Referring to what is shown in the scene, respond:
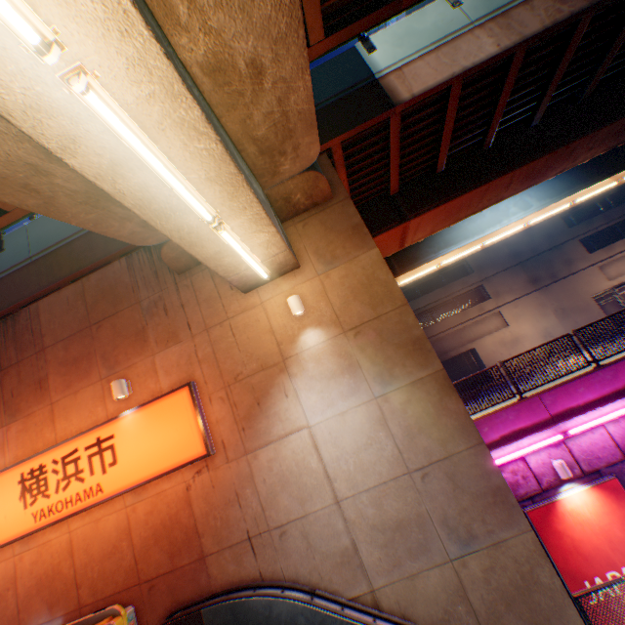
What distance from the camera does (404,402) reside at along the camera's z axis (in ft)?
20.7

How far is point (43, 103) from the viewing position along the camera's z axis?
2.71 m

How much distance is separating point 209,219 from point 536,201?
681 inches

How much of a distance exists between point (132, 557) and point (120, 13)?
29.3ft

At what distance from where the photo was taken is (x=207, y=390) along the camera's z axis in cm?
721

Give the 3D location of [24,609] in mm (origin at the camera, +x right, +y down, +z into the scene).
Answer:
(-6295, 6509, 6840)

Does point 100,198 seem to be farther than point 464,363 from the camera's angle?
No

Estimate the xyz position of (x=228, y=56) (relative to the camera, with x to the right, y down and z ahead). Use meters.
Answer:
(-0.96, -2.91, 3.55)

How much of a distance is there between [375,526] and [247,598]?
2.59 m

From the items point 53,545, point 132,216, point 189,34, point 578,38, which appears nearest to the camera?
point 189,34

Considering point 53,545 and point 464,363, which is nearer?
point 53,545

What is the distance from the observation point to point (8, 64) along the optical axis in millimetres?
2418

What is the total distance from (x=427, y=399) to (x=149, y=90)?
20.8ft

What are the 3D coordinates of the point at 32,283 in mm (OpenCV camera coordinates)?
(-8212, -846, 9172)

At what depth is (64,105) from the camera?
2.79m

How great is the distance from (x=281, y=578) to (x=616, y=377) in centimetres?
1062

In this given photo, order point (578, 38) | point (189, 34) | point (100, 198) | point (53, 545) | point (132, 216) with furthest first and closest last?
1. point (578, 38)
2. point (53, 545)
3. point (132, 216)
4. point (100, 198)
5. point (189, 34)

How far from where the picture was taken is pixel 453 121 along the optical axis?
931 centimetres

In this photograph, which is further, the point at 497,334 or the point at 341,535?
the point at 497,334

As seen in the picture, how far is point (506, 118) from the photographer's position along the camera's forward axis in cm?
1062

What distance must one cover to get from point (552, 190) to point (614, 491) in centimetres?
1353

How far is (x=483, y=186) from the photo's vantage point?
10727 mm

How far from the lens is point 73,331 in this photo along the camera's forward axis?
8367 millimetres
